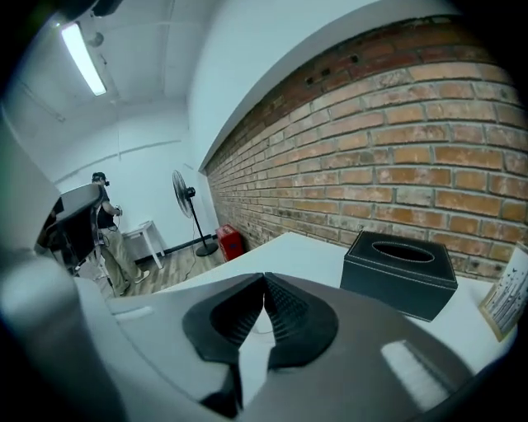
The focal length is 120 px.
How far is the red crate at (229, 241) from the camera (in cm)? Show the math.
Real span ≈ 27.4 cm
Edge pixels: (219, 246), (240, 236)
Apparent span = √((240 − 219)² + (246 − 236)²) = 23 px
Depth = focal length × real span / apparent span = 120 × 27.4 / 23 = 143.0 cm
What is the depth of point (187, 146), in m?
2.319
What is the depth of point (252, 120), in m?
0.747
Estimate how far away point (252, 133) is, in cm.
80.2
